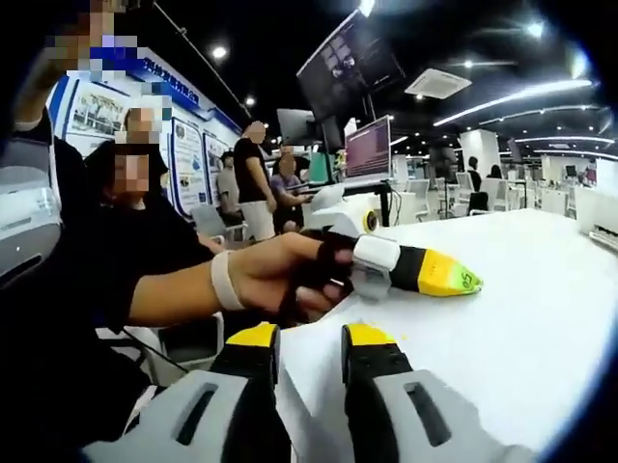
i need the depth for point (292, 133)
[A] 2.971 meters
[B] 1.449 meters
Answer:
[B]
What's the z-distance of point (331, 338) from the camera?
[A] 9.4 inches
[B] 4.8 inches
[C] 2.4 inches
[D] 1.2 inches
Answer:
[B]
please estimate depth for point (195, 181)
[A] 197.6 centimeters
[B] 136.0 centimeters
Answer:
[A]
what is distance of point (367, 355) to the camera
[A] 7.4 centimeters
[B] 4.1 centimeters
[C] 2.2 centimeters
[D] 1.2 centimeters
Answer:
[A]
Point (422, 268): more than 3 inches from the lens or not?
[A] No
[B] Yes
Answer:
[B]
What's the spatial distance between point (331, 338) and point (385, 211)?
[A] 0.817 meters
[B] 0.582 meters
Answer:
[A]
